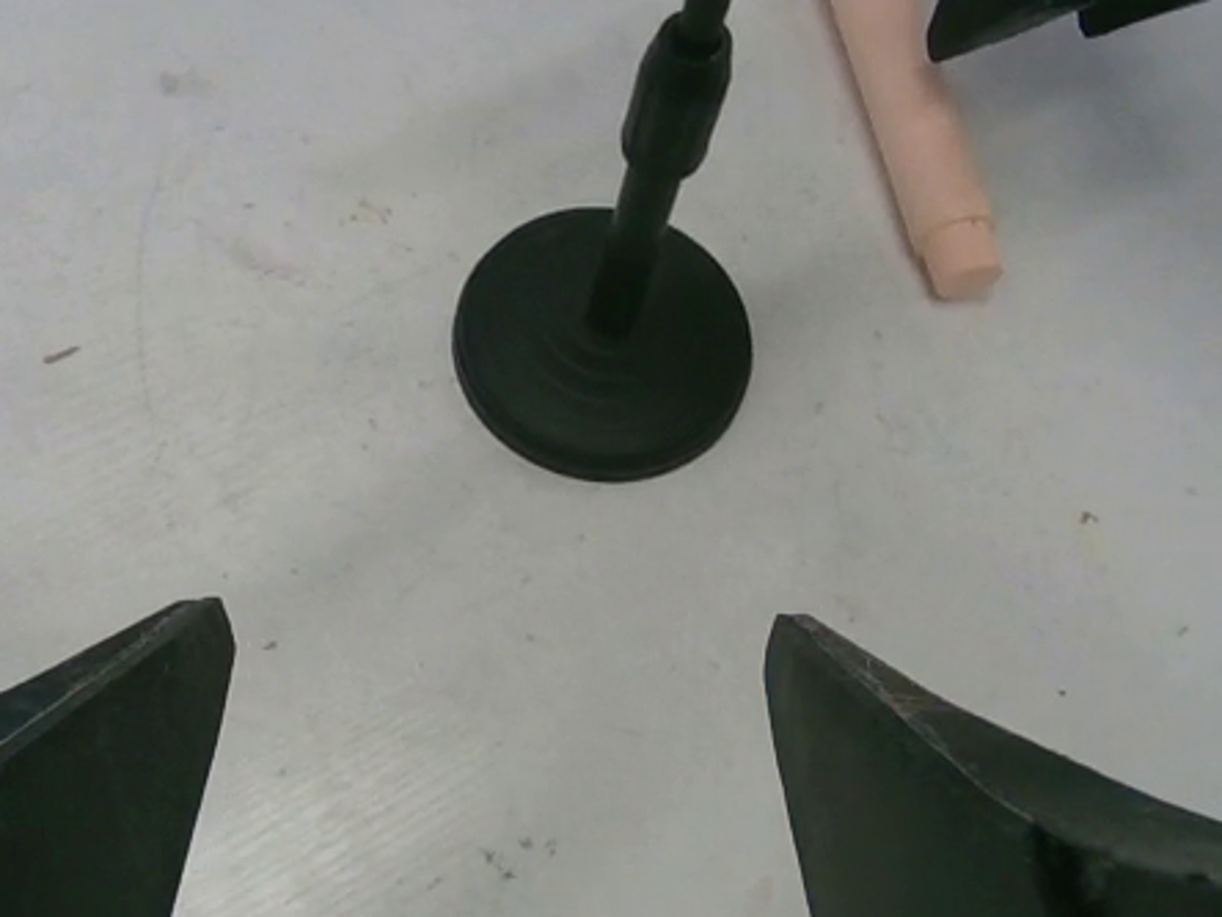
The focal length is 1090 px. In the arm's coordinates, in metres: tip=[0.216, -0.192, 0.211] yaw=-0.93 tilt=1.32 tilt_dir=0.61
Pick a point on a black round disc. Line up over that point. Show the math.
Black round disc: pixel (593, 406)
Going straight down, the gripper lands at: (444, 839)
Error right in the picture: about 0.045 m
Error up in the picture: about 0.145 m
Picture right, in the arm's axes = (cos(yaw), sin(yaw)) = (cos(-0.93), sin(-0.93)) = (0.598, -0.802)
Picture up, in the arm's axes = (-sin(yaw), cos(yaw)) = (0.802, 0.598)
Move = error right * picture right + error up * picture up = 0.045 * (0.598, -0.802) + 0.145 * (0.802, 0.598) = (0.143, 0.051) m
Target = tip + move = (0.216, -0.192) + (0.143, 0.051) = (0.359, -0.141) m
Distance to move = sqrt(0.143^2 + 0.051^2) = 0.152 m
Lined up to begin with (within 0.02 m)? 0.152 >= 0.02, so no
